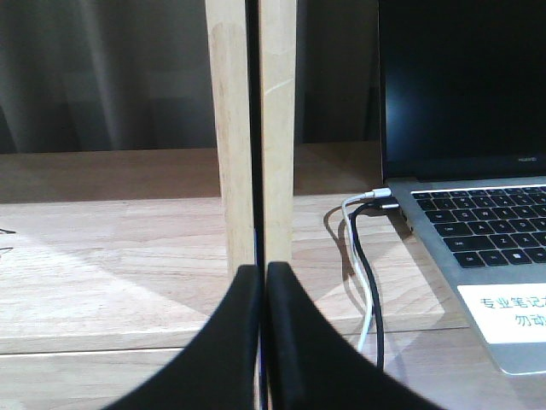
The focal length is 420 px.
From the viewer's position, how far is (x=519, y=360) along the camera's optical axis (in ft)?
0.854

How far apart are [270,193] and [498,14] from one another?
36.9 cm

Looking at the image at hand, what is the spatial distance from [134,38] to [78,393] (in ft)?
1.487

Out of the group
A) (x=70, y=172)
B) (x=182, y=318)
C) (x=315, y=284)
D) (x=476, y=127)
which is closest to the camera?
(x=182, y=318)

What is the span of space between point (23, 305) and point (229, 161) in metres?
0.226

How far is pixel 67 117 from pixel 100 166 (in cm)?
17.7

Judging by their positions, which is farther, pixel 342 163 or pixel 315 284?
pixel 342 163

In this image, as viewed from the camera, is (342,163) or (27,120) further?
(27,120)

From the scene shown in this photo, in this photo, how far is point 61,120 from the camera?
25.32 inches

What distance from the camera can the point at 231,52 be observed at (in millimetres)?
181

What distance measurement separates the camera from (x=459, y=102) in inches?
17.34

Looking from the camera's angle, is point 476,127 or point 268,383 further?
point 476,127

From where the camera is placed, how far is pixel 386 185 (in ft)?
1.445

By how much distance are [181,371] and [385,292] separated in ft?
0.929

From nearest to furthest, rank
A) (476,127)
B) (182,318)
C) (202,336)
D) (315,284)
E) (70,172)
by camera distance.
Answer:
(202,336), (182,318), (315,284), (476,127), (70,172)

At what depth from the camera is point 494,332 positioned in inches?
10.90

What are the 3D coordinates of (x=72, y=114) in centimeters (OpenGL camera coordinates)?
(-28.7, 11.2, -63.9)

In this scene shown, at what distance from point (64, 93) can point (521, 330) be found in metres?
0.622

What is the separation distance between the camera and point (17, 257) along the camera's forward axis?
36.8 centimetres

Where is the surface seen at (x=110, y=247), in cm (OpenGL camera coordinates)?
(-13.6, -5.2, -37.6)

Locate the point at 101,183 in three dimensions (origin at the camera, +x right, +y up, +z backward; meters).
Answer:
(-0.183, 0.006, -0.479)

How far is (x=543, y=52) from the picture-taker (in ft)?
1.444

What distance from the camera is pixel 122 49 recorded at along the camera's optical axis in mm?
599
